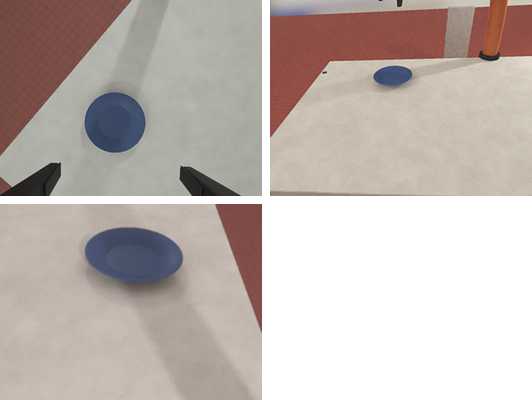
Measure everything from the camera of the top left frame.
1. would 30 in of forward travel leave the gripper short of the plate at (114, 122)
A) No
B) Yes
A) No
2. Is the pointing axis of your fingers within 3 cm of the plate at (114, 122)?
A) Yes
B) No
A) Yes
